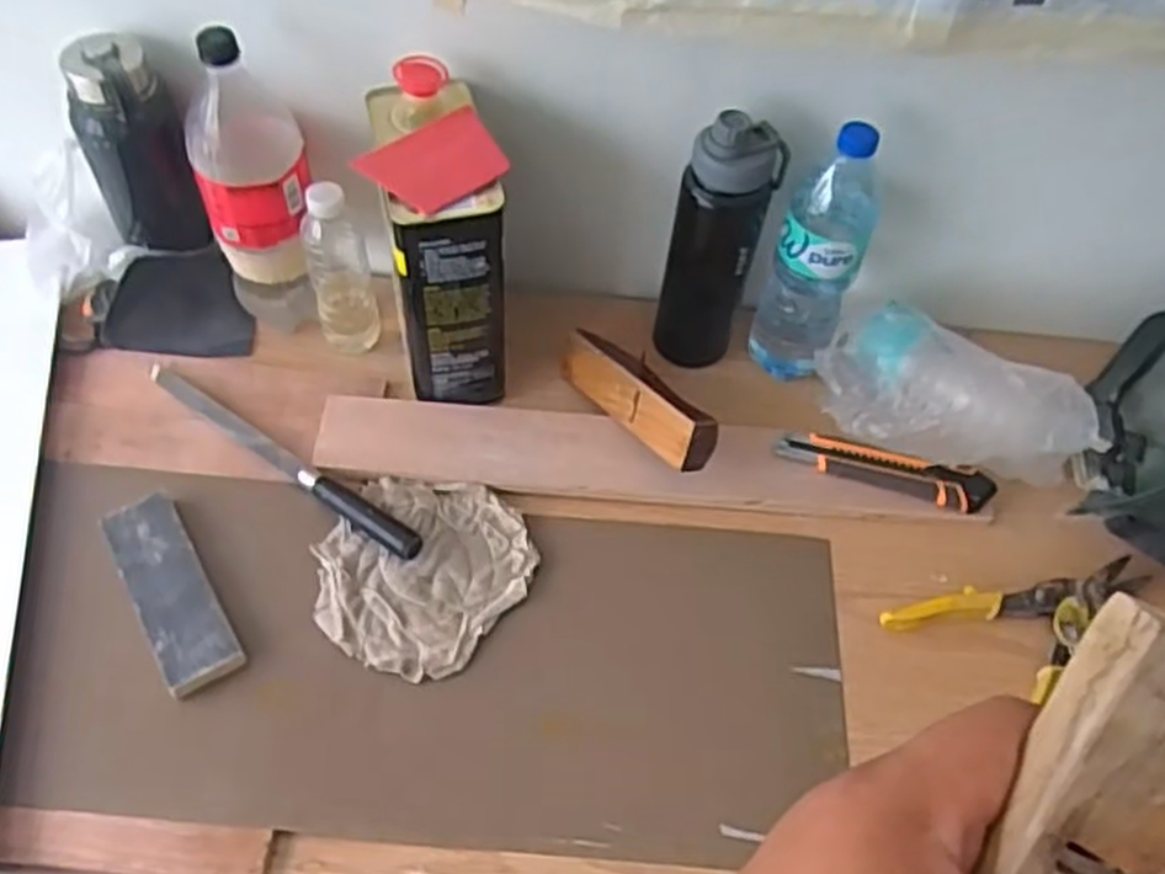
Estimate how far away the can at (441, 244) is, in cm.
85.3
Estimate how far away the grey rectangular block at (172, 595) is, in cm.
77.9
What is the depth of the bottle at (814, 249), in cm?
87.3
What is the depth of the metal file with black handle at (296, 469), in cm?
86.3
